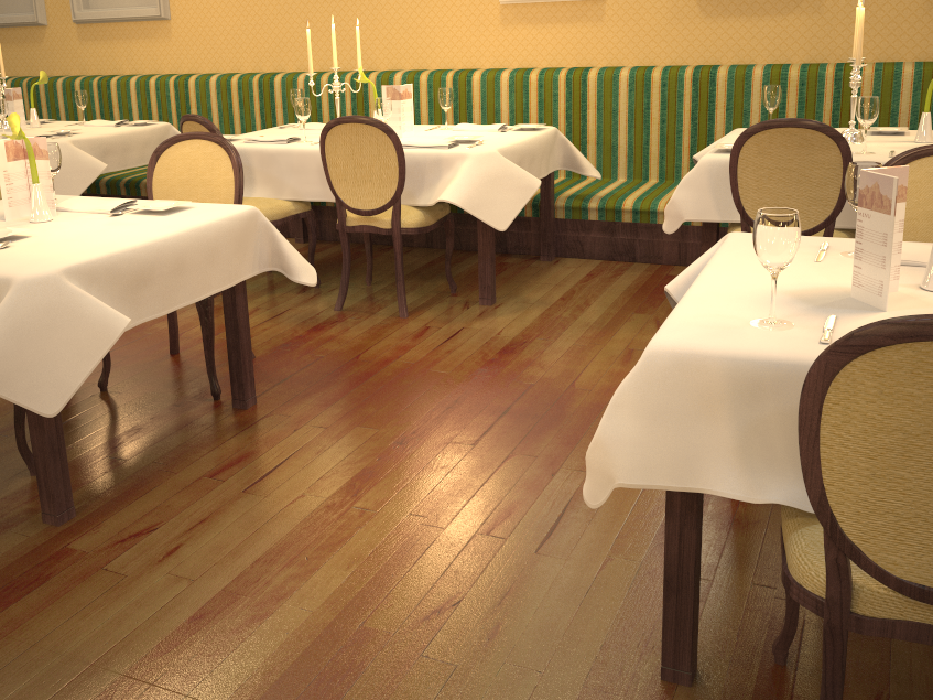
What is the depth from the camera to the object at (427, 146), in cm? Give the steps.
Opposite edges: (402, 147), (458, 145)
Physical size parallel to the image plane ~ 27.1 cm
Size in pixels = sqrt((458 - 402)**2 + (147 - 145)**2) = 56 px
Focal length ~ 980 px
Depth = focal length * physical size / size in pixels = 980 * 27.1 / 56 = 474.2 cm
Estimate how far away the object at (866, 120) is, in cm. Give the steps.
Opposite edges: (865, 96), (865, 153)
Physical size parallel to the image plane ~ 23.2 cm
Size in pixels = 153 - 96 = 57 px
Depth = focal length * physical size / size in pixels = 980 * 23.2 / 57 = 398.9 cm
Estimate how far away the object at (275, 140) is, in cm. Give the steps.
Opposite edges: (243, 141), (301, 139)
Physical size parallel to the image plane ~ 30.9 cm
Size in pixels = sqrt((301 - 243)**2 + (141 - 139)**2) = 58 px
Depth = focal length * physical size / size in pixels = 980 * 30.9 / 58 = 522.1 cm
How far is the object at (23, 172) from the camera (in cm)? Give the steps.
Opposite edges: (16, 112), (32, 221)
Physical size parallel to the image plane ~ 36.5 cm
Size in pixels = sqrt((32 - 16)**2 + (221 - 112)**2) = 110 px
Depth = focal length * physical size / size in pixels = 980 * 36.5 / 110 = 325.2 cm
